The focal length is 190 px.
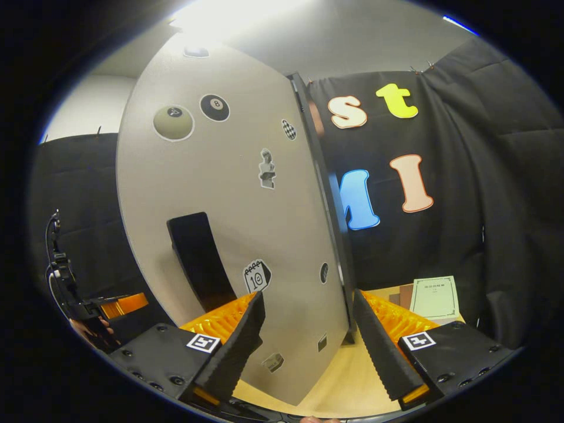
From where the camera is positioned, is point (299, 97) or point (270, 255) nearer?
point (270, 255)

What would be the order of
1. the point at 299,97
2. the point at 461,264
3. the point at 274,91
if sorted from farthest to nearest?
the point at 461,264 > the point at 299,97 > the point at 274,91

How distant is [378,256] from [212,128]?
894 millimetres

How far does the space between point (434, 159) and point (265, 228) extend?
907mm

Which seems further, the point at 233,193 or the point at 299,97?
the point at 299,97

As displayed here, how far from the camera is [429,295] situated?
0.409m

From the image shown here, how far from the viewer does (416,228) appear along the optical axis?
711 mm

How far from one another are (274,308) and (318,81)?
3.856ft

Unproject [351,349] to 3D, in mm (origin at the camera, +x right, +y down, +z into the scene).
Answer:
(209, 521, 421)

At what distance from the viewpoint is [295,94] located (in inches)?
14.38

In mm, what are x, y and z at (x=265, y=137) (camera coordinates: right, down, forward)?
(-28, -125, 258)

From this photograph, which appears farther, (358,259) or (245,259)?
(358,259)

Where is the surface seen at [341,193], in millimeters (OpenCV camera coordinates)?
(271, -94, 814)

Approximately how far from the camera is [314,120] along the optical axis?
1.216 feet

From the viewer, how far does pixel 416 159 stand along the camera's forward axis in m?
0.688

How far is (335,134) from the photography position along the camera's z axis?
80.9 centimetres

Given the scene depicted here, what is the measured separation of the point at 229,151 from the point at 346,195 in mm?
706

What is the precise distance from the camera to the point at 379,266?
31.28 inches

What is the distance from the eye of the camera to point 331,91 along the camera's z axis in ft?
2.613

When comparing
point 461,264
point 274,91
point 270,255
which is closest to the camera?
point 270,255

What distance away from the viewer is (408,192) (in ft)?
2.365

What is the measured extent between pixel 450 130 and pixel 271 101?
3.060 ft

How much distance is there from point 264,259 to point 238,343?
15.0 cm
